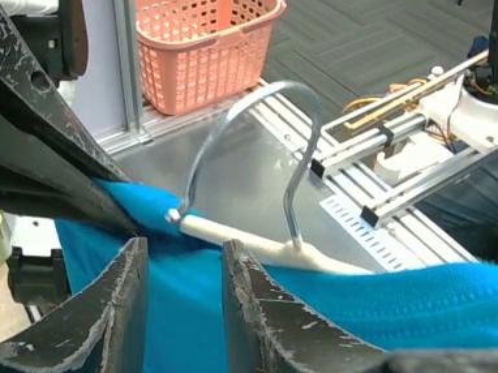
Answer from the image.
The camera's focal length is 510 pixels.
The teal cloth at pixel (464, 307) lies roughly 8.2 centimetres from the fingertips.
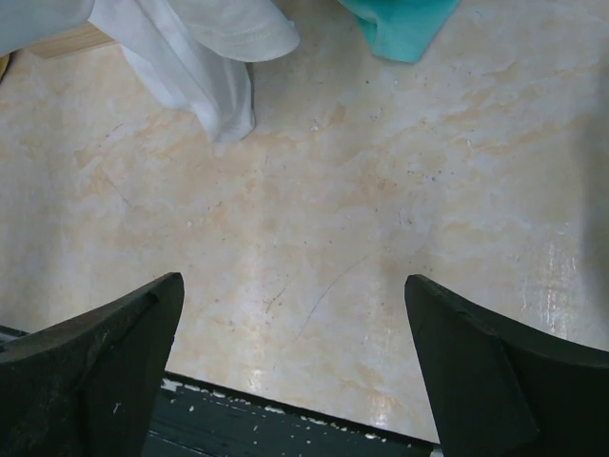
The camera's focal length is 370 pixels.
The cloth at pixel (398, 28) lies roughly 26.2 centimetres from the fingertips.
